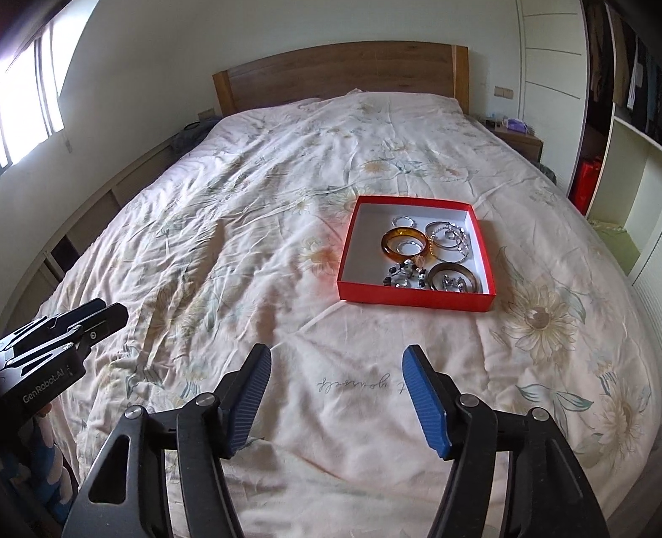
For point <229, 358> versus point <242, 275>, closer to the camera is point <229, 358>.
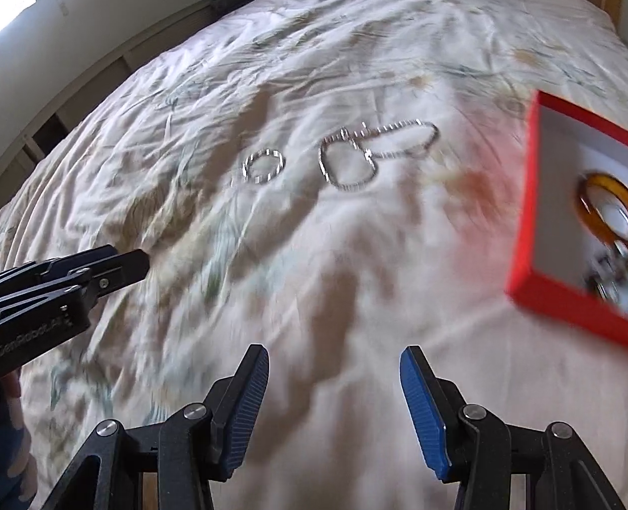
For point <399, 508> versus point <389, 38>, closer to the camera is point <399, 508>.
